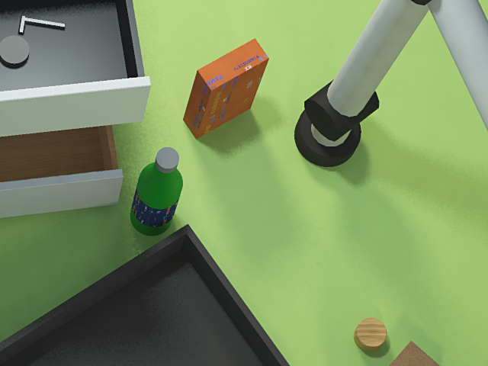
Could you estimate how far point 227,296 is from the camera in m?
2.555

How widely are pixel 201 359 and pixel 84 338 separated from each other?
163mm

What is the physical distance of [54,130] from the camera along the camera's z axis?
226.2 centimetres

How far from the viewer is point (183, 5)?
2761 mm

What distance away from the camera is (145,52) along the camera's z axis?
272.7 centimetres

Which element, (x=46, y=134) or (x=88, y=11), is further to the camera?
(x=46, y=134)

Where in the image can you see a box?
(225,88)

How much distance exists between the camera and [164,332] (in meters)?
2.584

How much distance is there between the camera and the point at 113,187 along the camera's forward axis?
2.561 m

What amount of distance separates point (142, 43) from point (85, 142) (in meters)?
0.182

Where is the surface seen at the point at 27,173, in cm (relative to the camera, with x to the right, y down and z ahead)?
(-30.3, -1.3, 262.9)

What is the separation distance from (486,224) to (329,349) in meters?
0.303

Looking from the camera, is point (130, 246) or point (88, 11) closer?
point (88, 11)

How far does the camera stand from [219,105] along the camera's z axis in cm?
261.0

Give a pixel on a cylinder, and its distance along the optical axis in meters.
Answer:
(370, 334), 2.602 meters

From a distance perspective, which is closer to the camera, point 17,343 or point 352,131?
point 17,343

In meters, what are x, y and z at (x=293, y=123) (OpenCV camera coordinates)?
(0.071, -0.087, 2.721)

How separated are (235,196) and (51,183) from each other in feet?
0.962

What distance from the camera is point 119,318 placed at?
8.472 feet
